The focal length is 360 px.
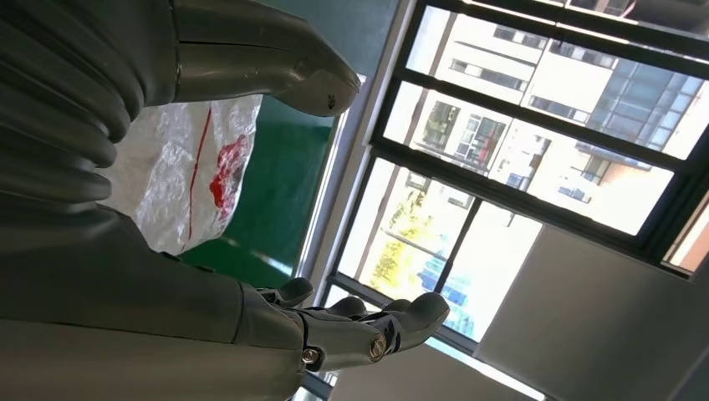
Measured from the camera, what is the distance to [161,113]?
29.1cm

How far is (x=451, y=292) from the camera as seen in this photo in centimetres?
235.9
